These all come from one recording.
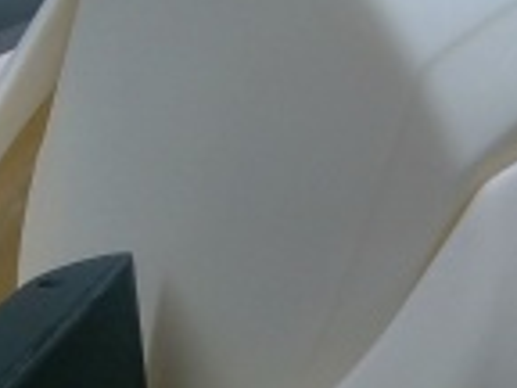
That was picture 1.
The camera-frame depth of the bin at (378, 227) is 0.082m.
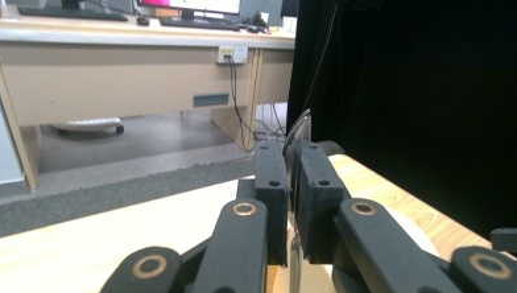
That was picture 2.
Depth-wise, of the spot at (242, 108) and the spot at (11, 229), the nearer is the spot at (11, 229).
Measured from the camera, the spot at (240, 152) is 1.889m away.
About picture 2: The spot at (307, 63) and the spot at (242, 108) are 0.510m apart.
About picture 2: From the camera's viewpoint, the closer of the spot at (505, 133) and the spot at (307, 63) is the spot at (505, 133).
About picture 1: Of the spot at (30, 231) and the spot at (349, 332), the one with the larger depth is the spot at (30, 231).
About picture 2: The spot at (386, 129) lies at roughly 1.463m from the camera.
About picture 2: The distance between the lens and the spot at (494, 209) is 1.089m.
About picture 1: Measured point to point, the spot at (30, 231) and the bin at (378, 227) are 0.071m apart.
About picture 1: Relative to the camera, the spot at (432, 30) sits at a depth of 0.076m.
